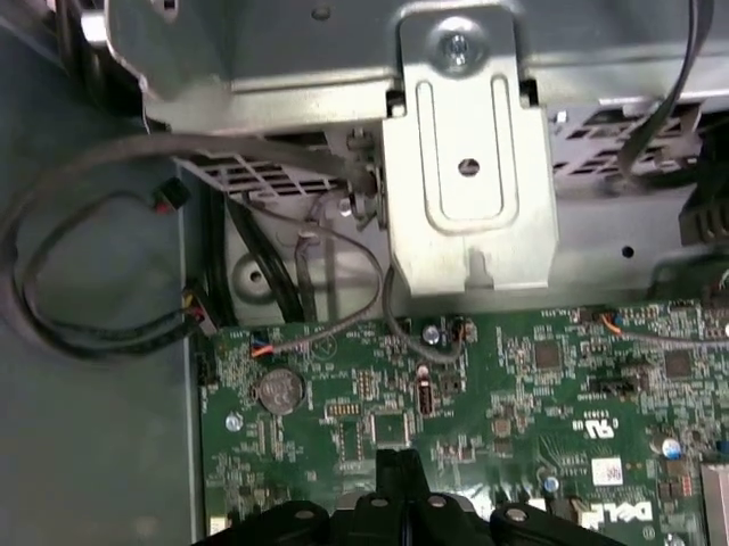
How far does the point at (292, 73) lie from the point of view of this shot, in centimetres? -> 13.5 cm
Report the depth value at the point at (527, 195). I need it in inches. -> 5.1 in
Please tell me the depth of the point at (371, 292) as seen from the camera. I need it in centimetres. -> 22.3 cm
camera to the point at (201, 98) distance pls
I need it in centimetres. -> 13.7 cm
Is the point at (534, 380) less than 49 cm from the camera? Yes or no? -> Yes
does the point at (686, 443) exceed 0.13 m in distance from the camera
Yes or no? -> Yes
